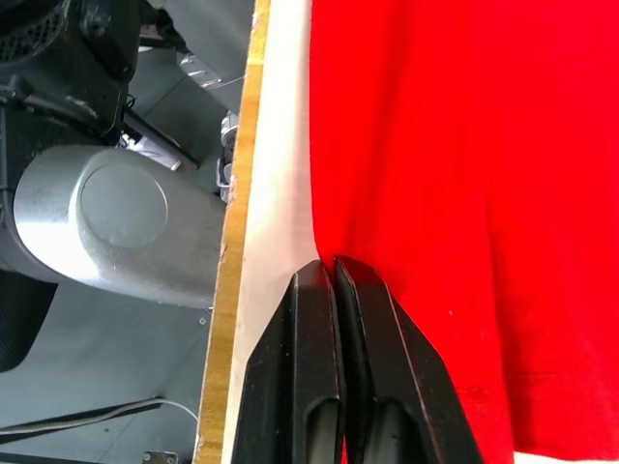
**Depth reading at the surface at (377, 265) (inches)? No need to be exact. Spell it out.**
Four inches

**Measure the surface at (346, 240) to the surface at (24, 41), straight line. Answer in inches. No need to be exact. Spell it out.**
Eight inches

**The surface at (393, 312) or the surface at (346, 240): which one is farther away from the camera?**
The surface at (346, 240)

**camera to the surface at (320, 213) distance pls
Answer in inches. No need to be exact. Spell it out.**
Four inches

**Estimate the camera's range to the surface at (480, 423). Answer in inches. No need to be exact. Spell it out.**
Three inches

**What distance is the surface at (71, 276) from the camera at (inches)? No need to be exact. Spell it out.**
Nine inches

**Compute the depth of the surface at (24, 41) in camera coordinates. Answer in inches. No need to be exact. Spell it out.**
Seven inches

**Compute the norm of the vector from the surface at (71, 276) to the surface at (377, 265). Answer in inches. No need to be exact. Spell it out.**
Eight inches

